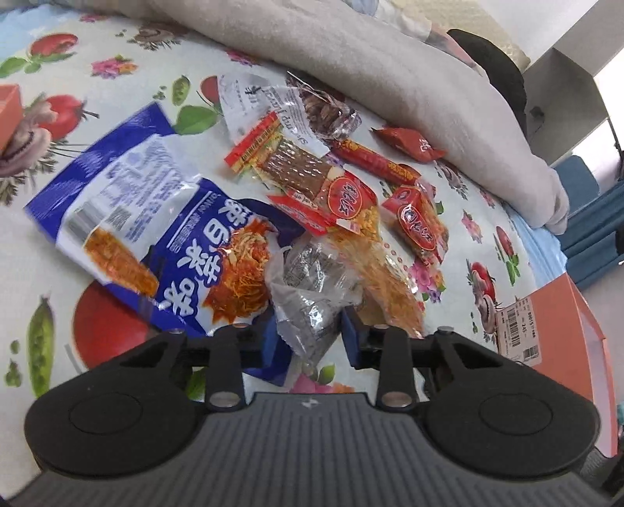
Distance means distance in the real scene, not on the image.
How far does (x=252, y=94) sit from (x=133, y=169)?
0.145 meters

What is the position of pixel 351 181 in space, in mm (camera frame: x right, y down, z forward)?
(38, -62, 281)

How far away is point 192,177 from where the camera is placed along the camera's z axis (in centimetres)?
16.3

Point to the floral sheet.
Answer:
[39,266]

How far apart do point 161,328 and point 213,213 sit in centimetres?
7.2

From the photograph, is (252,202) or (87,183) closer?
(87,183)

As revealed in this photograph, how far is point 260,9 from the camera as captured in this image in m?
0.283

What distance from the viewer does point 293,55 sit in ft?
1.047

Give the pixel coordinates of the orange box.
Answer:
(561, 312)

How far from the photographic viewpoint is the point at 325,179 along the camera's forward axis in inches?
10.29

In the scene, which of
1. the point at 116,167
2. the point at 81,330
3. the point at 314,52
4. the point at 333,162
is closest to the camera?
the point at 81,330

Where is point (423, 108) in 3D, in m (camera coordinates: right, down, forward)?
(0.170, -0.207, 0.387)

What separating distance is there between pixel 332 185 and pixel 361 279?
111 millimetres

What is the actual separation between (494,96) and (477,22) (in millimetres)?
1134

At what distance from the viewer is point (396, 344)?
0.089 m

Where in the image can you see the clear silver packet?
(312, 280)

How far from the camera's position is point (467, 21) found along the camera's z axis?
114.1 centimetres

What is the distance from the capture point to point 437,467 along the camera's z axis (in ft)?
0.123

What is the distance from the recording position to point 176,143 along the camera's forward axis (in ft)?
0.556

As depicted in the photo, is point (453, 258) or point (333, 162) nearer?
point (333, 162)
